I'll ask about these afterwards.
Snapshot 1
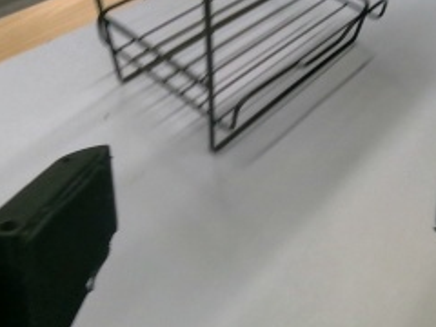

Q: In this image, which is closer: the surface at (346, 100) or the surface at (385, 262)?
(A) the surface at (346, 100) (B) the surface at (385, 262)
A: B
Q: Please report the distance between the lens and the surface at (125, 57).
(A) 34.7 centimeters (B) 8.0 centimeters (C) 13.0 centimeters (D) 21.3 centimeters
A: A
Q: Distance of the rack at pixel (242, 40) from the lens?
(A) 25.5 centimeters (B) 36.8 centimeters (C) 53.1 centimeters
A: B
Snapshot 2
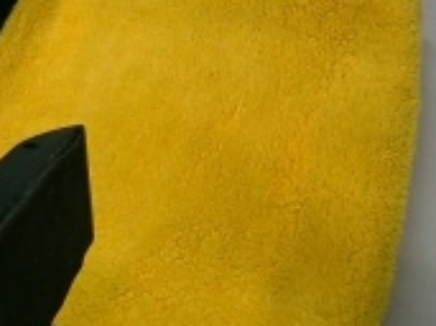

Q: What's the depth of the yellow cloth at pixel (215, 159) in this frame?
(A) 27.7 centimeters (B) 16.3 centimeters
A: B
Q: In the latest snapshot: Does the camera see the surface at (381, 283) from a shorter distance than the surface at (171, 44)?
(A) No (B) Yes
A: B
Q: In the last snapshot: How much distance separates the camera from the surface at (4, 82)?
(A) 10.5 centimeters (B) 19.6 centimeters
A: B
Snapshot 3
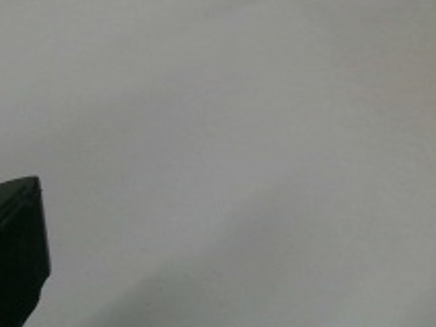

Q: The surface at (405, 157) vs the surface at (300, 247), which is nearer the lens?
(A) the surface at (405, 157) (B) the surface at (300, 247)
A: B
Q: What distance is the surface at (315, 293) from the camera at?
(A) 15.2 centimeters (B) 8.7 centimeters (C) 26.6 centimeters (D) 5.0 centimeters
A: A
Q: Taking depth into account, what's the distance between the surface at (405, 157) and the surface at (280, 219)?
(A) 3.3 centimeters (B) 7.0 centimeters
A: B
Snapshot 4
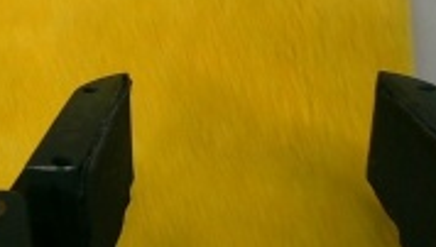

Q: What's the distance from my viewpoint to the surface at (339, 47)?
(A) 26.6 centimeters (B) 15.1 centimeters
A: B
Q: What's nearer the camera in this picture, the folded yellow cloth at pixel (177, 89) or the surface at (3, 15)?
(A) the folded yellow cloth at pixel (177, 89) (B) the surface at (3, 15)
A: A
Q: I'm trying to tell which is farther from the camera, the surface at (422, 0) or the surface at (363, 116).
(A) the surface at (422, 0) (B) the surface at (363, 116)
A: A
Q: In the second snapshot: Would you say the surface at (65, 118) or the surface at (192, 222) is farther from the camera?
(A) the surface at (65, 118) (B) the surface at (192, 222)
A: A
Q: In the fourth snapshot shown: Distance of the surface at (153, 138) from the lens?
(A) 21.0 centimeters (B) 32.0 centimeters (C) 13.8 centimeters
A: C
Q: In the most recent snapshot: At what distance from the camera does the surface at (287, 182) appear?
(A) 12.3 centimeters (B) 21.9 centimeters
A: A
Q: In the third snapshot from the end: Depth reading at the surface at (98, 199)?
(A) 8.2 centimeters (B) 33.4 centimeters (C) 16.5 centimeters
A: C
